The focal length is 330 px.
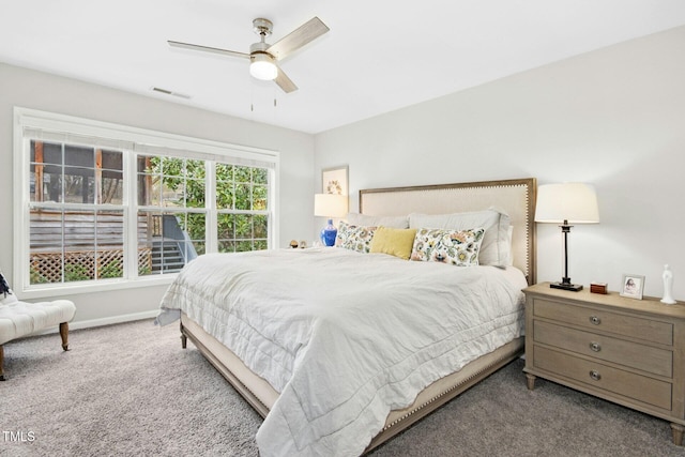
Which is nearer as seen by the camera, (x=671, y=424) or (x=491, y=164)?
(x=671, y=424)

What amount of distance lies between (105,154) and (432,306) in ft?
12.6

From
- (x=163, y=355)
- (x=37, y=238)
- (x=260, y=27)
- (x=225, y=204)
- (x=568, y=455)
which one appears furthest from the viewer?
(x=225, y=204)

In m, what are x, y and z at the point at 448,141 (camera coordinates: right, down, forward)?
(1.15, -0.94, 3.53)

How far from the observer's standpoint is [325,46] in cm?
261

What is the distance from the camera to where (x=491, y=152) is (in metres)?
3.18

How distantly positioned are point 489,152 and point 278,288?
8.28ft

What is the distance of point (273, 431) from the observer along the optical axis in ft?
4.12

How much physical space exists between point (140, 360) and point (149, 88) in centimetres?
277

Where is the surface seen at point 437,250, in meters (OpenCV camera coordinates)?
(0.80, 0.19, 2.74)

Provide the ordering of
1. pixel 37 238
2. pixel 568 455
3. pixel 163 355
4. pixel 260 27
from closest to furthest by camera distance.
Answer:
1. pixel 568 455
2. pixel 260 27
3. pixel 163 355
4. pixel 37 238

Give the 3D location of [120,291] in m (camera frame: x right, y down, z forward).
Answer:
(-2.50, 0.71, 3.67)

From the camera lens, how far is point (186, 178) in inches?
166

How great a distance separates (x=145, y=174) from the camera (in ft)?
12.8

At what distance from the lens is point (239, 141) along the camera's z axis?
14.9 ft

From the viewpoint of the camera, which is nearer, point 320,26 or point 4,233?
point 320,26

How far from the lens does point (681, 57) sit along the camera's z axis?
2227 millimetres

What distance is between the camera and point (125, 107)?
11.9ft

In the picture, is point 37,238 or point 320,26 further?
point 37,238

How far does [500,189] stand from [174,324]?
369 centimetres

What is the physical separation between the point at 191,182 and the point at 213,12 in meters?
2.50

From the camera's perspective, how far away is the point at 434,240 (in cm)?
281

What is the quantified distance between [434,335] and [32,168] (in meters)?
4.08
